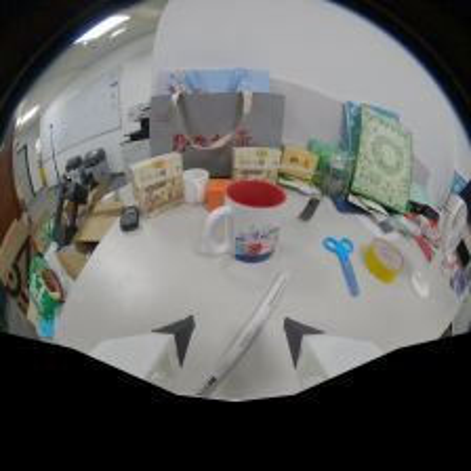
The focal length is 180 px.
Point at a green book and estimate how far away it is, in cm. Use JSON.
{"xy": [383, 171], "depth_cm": 35.2}
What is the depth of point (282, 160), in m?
0.445
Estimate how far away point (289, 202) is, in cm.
40.3
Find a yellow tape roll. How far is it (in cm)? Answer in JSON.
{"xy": [383, 259], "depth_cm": 22.6}
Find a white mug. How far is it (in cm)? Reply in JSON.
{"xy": [253, 209], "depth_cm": 20.7}
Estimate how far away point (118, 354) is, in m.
0.063
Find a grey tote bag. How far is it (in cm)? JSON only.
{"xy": [205, 129], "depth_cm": 34.2}
